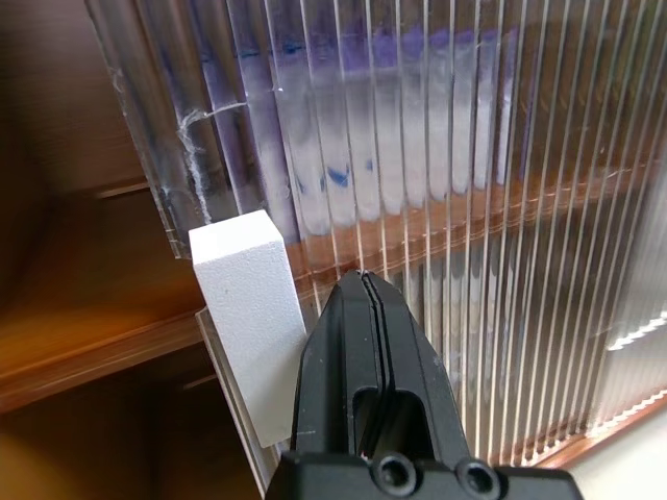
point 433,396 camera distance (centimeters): 6.9
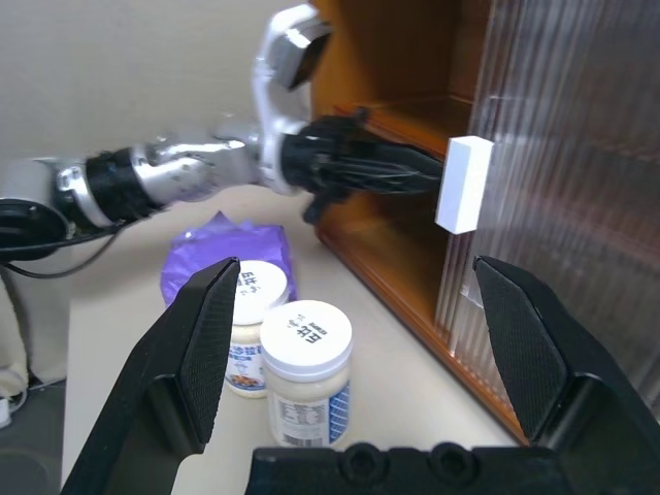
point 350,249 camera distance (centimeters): 43.8
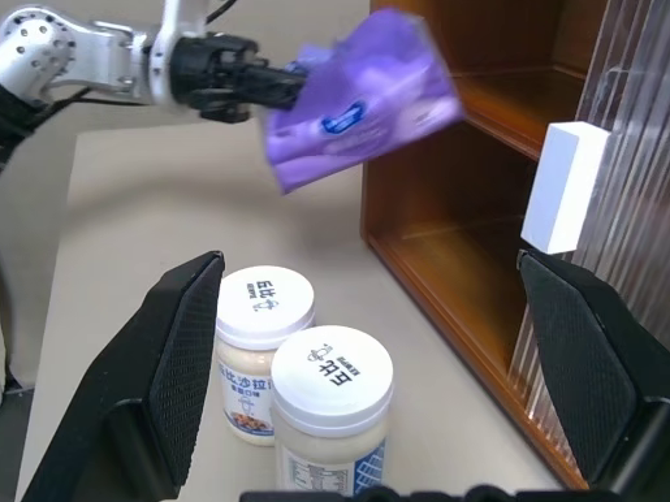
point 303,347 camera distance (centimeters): 23.5
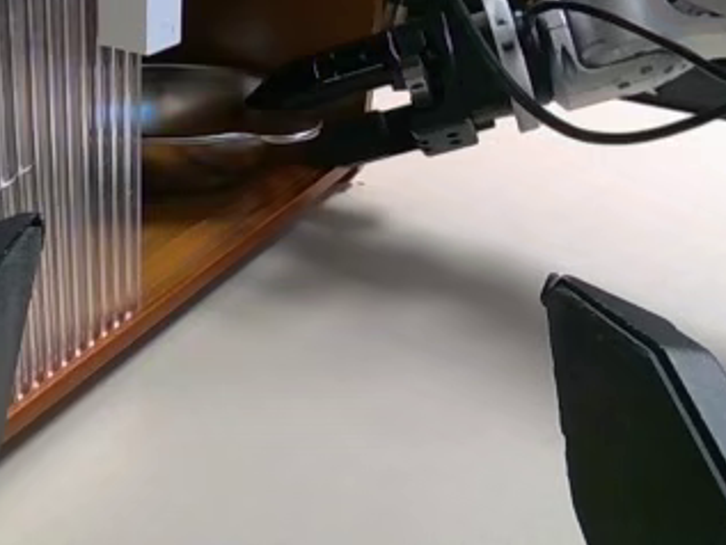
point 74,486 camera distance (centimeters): 29.6
